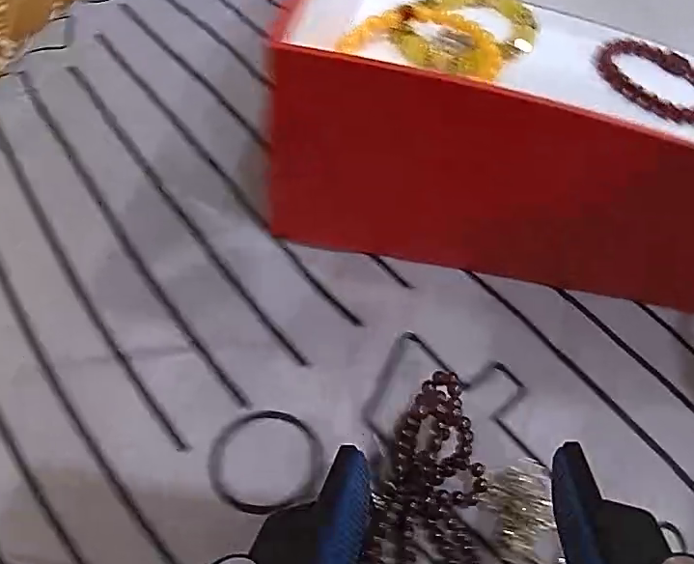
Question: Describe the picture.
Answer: A gripper with two black and blue fingers is over dark red beads and a clear or pale yellow beaded item on a white cloth with black lines, near a red box with yellow and dark red beaded bracelets on its white top or inside.

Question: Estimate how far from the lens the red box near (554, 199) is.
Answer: 14.0cm

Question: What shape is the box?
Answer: The box is rectangular with straight edges.

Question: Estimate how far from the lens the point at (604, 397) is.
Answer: 15.1cm

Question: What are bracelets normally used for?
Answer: Wearing on the wrist as jewellery.

